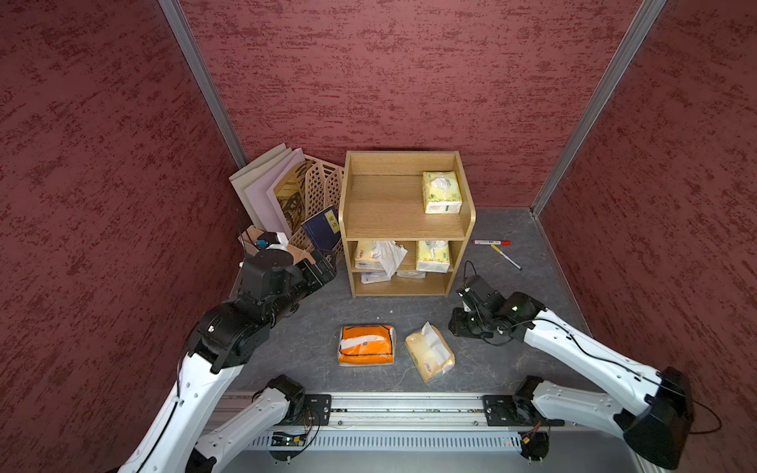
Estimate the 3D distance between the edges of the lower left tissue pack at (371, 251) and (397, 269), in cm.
9.8
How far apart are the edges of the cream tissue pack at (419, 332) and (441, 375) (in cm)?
12.4
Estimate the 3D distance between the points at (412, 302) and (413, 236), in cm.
32.7
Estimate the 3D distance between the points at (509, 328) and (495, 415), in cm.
36.3
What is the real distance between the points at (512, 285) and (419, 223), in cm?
48.6
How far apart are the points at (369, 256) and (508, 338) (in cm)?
51.0
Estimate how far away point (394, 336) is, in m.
0.831
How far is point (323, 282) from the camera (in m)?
0.552
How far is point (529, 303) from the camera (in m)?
0.545
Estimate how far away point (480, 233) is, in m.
1.146
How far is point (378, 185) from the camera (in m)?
0.853
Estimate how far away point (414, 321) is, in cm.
91.9
